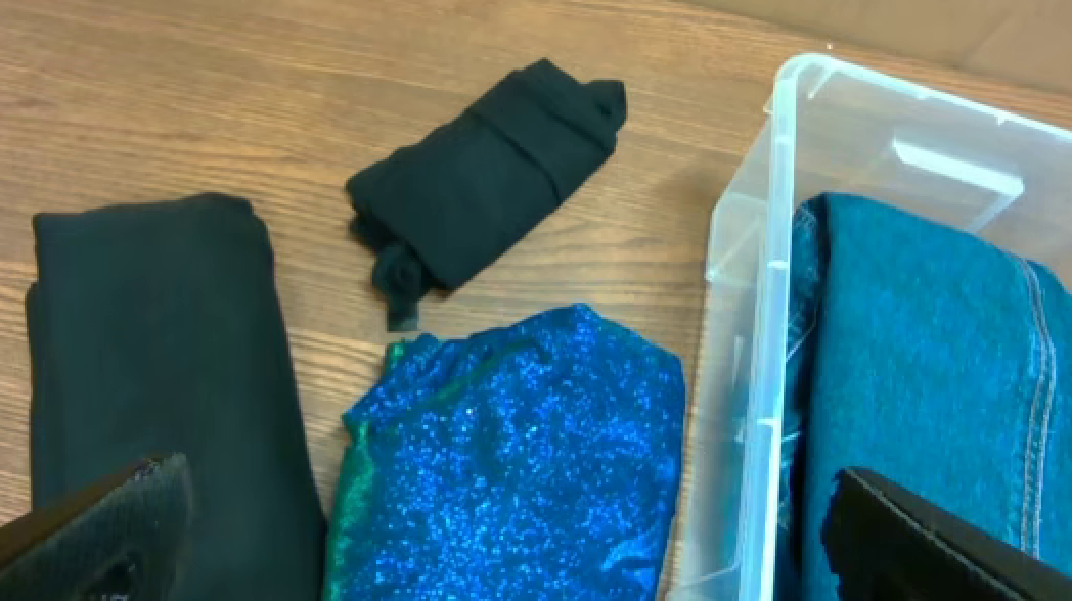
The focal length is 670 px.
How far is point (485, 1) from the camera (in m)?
0.57
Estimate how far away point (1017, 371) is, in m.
0.38
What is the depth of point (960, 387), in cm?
37.2
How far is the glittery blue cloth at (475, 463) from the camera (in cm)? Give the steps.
Actual size ≈ 17.4 cm
Edge pixels: (344, 463), (680, 463)
Size in pixels = 680 - 344 = 336 px
Depth = focal length · actual size / size in pixels = 670 · 17.4 / 336 = 34.7 cm
